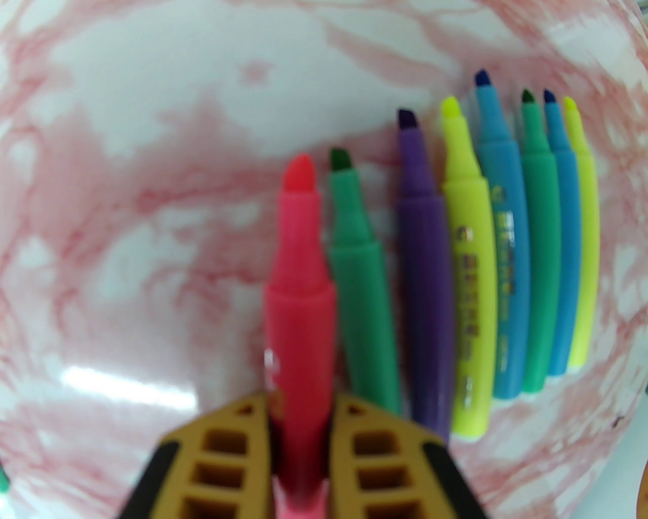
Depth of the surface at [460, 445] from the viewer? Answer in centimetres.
Around 11.4cm.
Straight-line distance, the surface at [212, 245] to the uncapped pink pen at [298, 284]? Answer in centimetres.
Best guess: 3.6cm.
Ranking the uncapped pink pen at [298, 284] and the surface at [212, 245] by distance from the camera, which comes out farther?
The more distant is the surface at [212, 245].
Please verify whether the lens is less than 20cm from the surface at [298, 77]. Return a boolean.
true
